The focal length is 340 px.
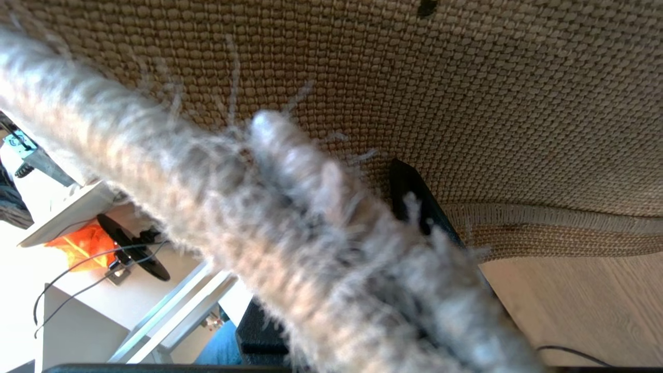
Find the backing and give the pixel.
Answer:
(466, 94)

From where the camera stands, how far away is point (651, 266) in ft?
1.170

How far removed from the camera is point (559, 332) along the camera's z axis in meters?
0.603

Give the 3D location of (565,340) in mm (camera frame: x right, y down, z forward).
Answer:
(432, 270, 610)

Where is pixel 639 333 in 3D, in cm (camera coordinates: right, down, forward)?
(41.8, 18.9, 45.0)

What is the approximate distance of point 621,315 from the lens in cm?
44.9

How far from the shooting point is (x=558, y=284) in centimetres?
49.7

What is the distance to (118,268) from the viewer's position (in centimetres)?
145.5

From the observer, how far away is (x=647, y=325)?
1.406ft

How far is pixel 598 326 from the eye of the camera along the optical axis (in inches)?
19.89

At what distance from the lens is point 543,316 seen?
0.599 metres
